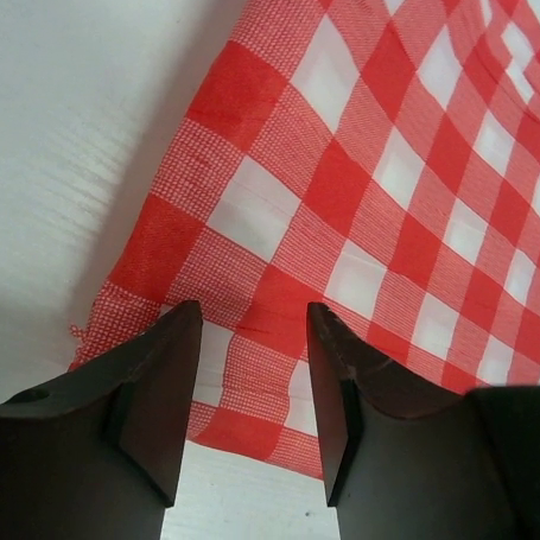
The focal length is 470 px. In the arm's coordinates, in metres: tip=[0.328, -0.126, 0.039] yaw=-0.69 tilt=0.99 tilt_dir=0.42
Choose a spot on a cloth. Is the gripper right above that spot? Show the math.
Cloth: at (389, 153)
Spot straight below the gripper: (238, 307)
Offset right in the image ≈ 0.077 m
Offset up in the image ≈ 0.060 m
Image right, in the arm's axes = (cos(yaw), sin(yaw)) = (cos(-0.69), sin(-0.69)) = (0.771, -0.637)
Image up, in the arm's axes = (-sin(yaw), cos(yaw)) = (0.637, 0.771)
Move = offset right × image right + offset up × image up = 0.077 × (0.771, -0.637) + 0.060 × (0.637, 0.771) = (0.098, -0.003) m
Goal = tip + move = (0.328, -0.126) + (0.098, -0.003) = (0.426, -0.129) m
Distance to move = √(0.098² + (-0.003)²) = 0.098 m
Lined up (within 0.02 m)? 0.098 ≥ 0.02, so no
